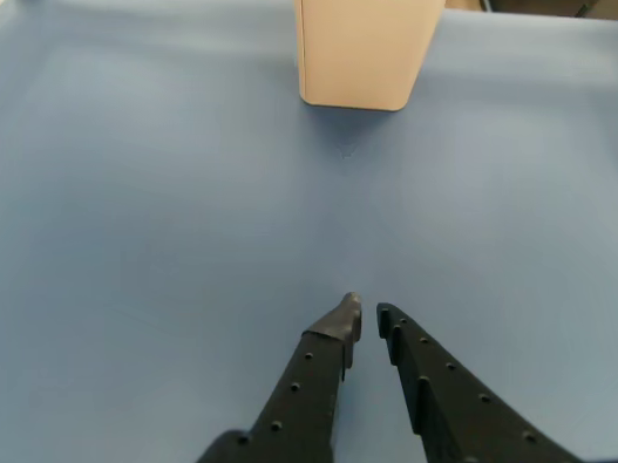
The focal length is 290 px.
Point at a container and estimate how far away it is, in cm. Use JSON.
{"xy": [367, 34], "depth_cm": 15.8}
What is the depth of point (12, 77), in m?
0.202
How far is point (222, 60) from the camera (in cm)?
21.6
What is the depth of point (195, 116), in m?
0.194
